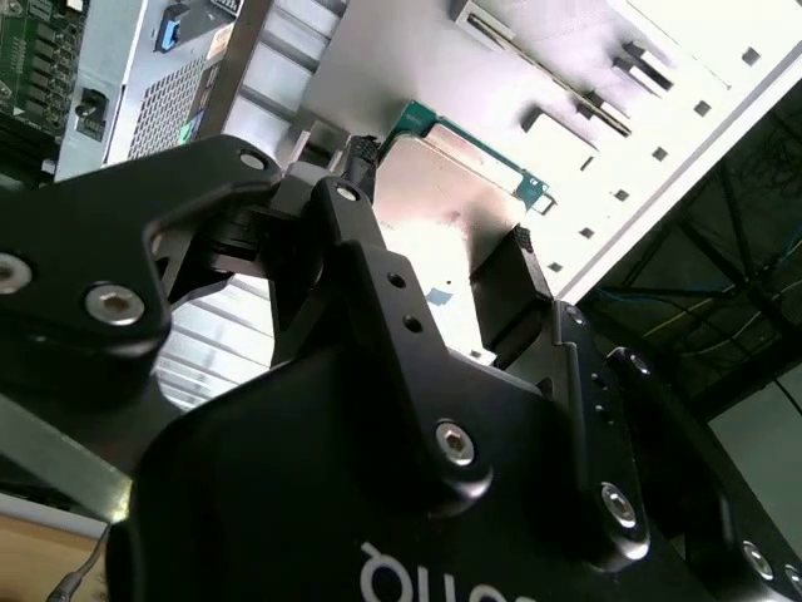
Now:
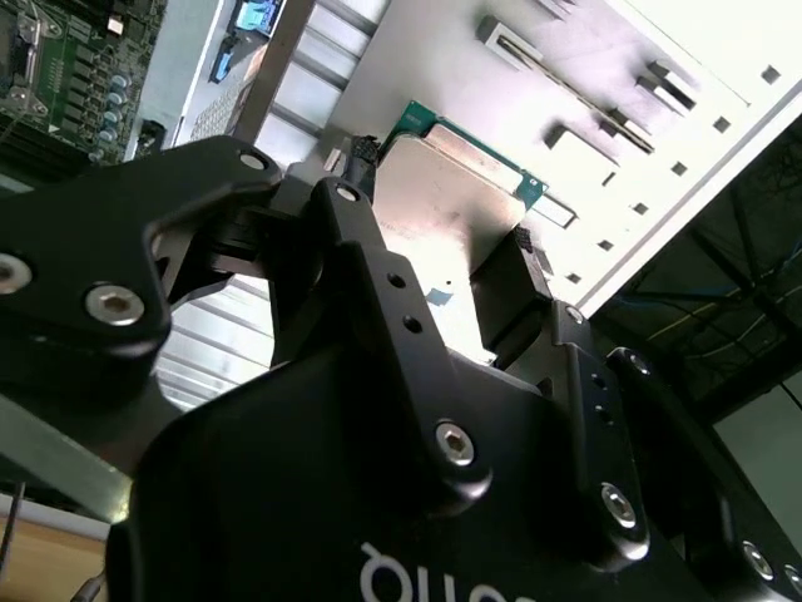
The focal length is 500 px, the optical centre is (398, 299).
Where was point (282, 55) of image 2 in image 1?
[249, 35]
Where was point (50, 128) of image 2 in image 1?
[15, 111]
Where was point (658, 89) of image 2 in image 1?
[634, 69]
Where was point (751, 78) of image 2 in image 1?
[731, 60]
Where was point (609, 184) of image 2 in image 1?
[588, 169]
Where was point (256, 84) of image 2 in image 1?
[223, 65]
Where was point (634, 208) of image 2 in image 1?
[615, 195]
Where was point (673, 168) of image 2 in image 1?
[654, 154]
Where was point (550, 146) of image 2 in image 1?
[526, 129]
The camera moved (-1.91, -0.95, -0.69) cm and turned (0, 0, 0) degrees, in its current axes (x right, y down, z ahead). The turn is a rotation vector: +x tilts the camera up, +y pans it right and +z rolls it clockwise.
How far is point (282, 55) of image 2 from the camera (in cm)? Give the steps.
Same point in image 1: (249, 35)
Lens distortion: small
Without the rotation = (249, 35) rotated by (0, 0, 0) degrees = (249, 35)
Shift in x = 249 - 282 = -33 px
Pixels from centre = 249 - 398 = -149 px
Depth = (focal length * move right - pixels from centre * move ahead) / shift = (500 * (-1.91) - (-149) * (-0.69)) / (-33) = (-955 - 102.81) / (-33) = -1057.81 / (-33) = 32.1 cm
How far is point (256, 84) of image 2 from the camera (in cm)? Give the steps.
Same point in image 1: (223, 65)
Lens distortion: small
Without the rotation = (223, 65) rotated by (0, 0, 0) degrees = (223, 65)
Shift in x = 223 - 256 = -33 px
Pixels from centre = 223 - 398 = -175 px
Depth = (focal length * move right - pixels from centre * move ahead) / shift = (500 * (-1.91) - (-175) * (-0.69)) / (-33) = (-955 - 120.75) / (-33) = -1075.75 / (-33) = 32.6 cm
